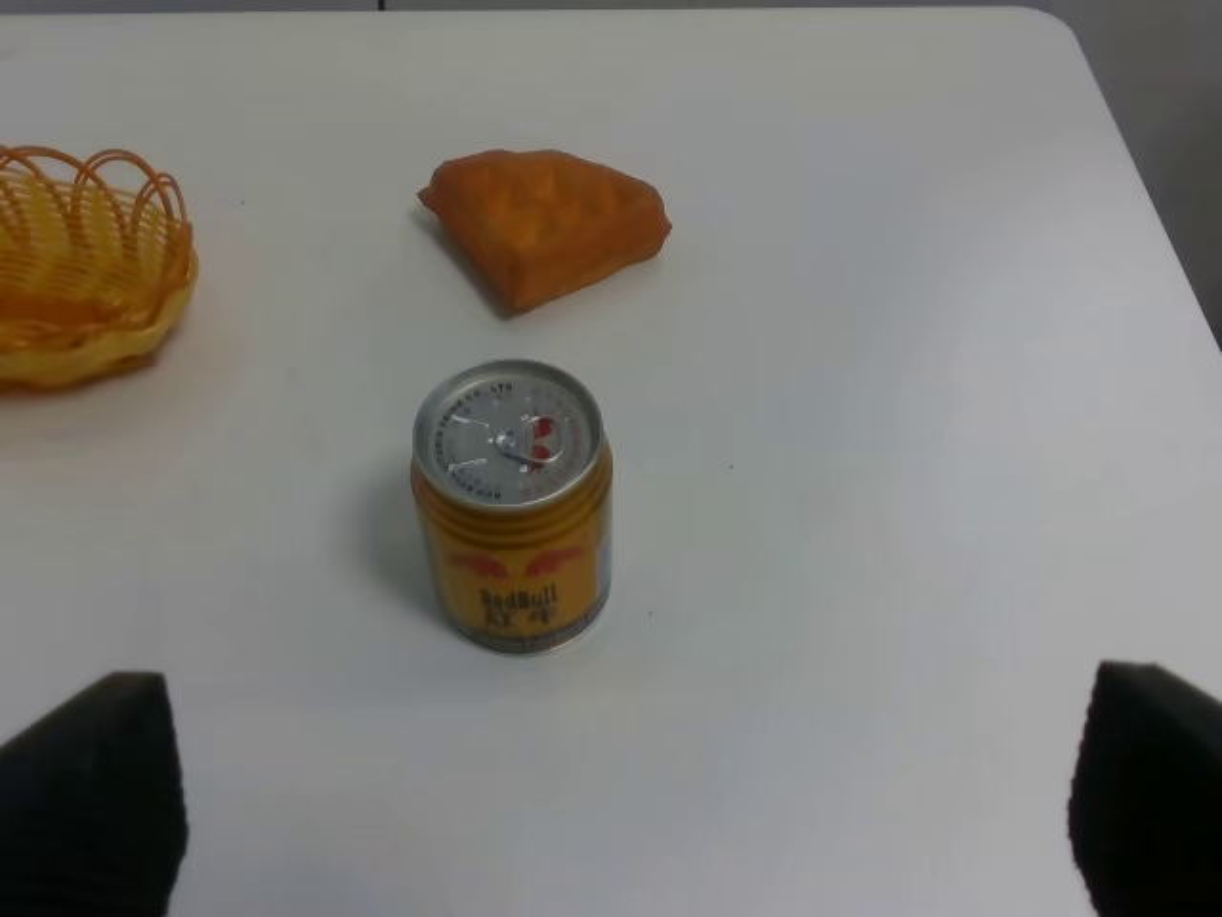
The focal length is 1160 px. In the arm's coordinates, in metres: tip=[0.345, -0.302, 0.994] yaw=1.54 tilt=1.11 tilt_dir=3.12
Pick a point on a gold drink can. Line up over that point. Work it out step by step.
Gold drink can: at (514, 505)
Spot straight below the gripper: below the image
Offset right in the image ≈ -0.028 m
Offset up in the image ≈ 0.160 m
Image right, in the arm's axes = (cos(yaw), sin(yaw)) = (cos(1.54), sin(1.54)) = (0.031, 1.000)
Image up, in the arm's axes = (-sin(yaw), cos(yaw)) = (-1.000, 0.031)
Move = offset right · image right + offset up · image up = -0.028 · (0.031, 1.000) + 0.160 · (-1.000, 0.031) = (-0.161, -0.023) m
Target = tip + move = (0.345, -0.302) + (-0.161, -0.023) = (0.184, -0.325) m
Length of the move = √((-0.161)² + (-0.023)²) = 0.163 m
Lined up already (within 0.02 m)? 0.163 ≥ 0.02, so no
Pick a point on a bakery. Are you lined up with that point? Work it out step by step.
Bakery: at (547, 224)
Spot straight below the gripper: below the image
Offset right in the image ≈ -0.023 m
Offset up in the image ≈ 0.346 m
Image right, in the arm's axes = (cos(yaw), sin(yaw)) = (cos(1.54), sin(1.54)) = (0.031, 1.000)
Image up, in the arm's axes = (-sin(yaw), cos(yaw)) = (-1.000, 0.031)
Move = offset right · image right + offset up · image up = -0.023 · (0.031, 1.000) + 0.346 · (-1.000, 0.031) = (-0.347, -0.012) m
Target = tip + move = (0.345, -0.302) + (-0.347, -0.012) = (-0.002, -0.314) m
Length of the move = √((-0.347)² + (-0.012)²) = 0.347 m
Lined up (within 0.02 m)? 0.347 ≥ 0.02, so no
